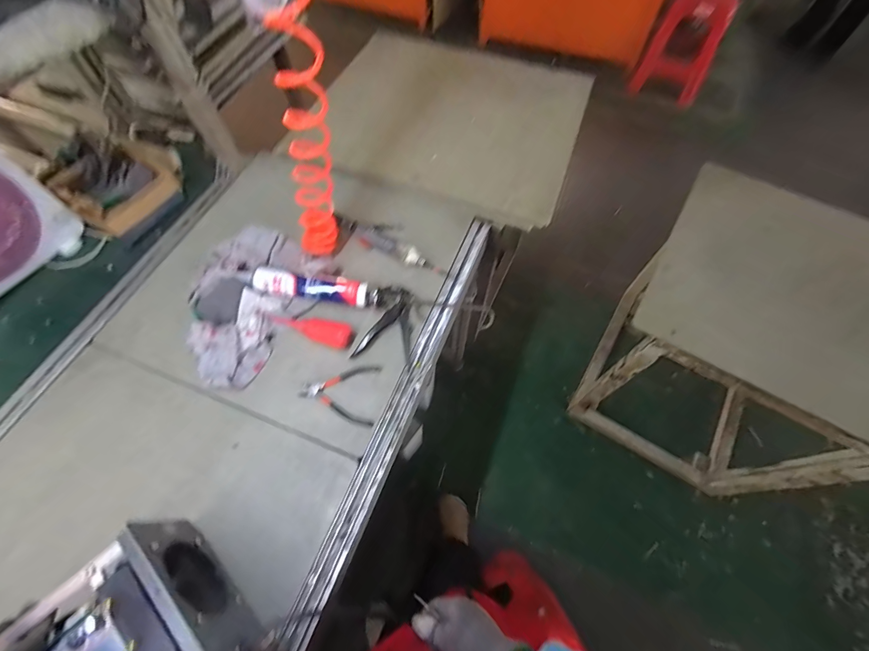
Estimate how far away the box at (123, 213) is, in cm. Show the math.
Endpoints: (89, 226), (167, 148)
True span ≈ 25.9 cm
Apparent span = √((167 − 89)² + (226 − 148)²) = 110 px
Focal length ≈ 380 px
Depth = focal length × true span ÷ apparent span = 380 × 25.9 ÷ 110 = 89.5 cm
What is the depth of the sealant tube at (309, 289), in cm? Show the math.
Endpoints: (251, 278), (367, 294)
True span ≈ 23.7 cm
Apparent span = √((367 − 251)² + (294 − 278)²) = 117 px
Depth = focal length × true span ÷ apparent span = 380 × 23.7 ÷ 117 = 77.0 cm
